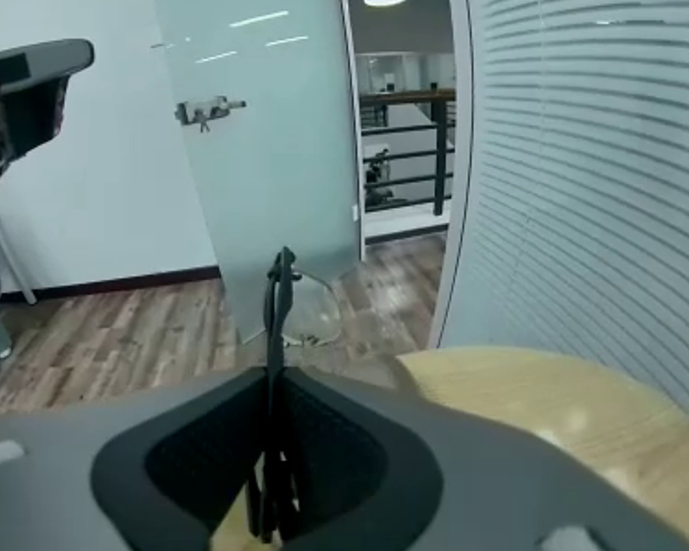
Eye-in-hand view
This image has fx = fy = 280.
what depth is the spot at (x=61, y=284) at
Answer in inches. That's 54.7 in.
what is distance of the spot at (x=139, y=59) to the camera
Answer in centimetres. Its depth is about 88.4 cm.
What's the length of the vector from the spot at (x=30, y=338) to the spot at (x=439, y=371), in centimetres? The distance is about 221.3 cm.
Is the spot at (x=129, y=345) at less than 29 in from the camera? No.
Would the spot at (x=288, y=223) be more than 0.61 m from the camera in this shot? Yes.
